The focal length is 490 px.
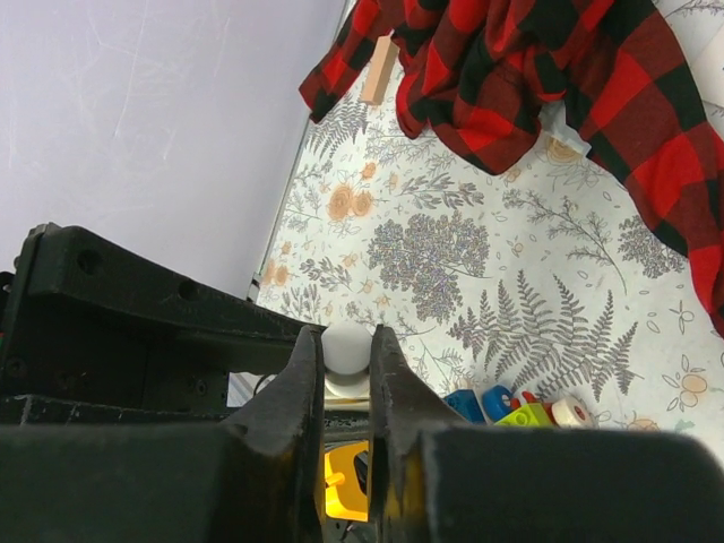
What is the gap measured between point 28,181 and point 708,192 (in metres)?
0.668

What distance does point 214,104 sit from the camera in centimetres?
67.6

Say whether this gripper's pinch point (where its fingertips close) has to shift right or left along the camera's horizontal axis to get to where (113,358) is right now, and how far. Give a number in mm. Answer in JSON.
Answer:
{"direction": "left", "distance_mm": 76}

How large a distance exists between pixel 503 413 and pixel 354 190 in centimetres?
31.4

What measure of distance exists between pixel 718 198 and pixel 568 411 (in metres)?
0.159

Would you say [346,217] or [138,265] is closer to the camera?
[138,265]

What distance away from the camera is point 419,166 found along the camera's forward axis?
50.6 cm

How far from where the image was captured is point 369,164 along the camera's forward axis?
567 millimetres

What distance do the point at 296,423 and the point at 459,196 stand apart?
1.339ft

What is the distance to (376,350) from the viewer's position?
0.400 ft

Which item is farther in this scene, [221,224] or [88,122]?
[221,224]

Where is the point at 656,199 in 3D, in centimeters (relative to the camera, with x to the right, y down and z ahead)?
(17.9, -4.4, 29.9)

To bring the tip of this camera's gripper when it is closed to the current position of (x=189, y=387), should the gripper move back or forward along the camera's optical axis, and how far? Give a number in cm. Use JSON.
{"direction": "forward", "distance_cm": 3.5}

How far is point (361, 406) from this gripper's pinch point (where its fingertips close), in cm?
3.3

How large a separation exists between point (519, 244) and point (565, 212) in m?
0.044

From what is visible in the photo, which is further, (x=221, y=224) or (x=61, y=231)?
(x=221, y=224)

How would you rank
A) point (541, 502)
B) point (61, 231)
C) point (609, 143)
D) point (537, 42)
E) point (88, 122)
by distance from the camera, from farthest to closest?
1. point (88, 122)
2. point (537, 42)
3. point (609, 143)
4. point (61, 231)
5. point (541, 502)

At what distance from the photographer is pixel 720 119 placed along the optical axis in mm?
315

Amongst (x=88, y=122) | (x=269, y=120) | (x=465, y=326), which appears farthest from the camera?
(x=269, y=120)

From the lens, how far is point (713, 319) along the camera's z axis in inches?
10.15

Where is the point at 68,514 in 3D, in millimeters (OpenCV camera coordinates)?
(-19, 16, 31)

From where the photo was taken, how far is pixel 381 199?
0.540m

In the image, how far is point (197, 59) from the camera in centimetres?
64.4

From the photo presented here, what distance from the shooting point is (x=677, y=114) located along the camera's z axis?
0.952 feet

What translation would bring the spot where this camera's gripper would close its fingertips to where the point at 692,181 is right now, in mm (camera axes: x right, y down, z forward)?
(191, -71, 129)

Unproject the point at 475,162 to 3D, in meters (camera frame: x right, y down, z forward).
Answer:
(0.089, -0.085, 0.384)

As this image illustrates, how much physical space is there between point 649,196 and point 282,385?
0.936ft
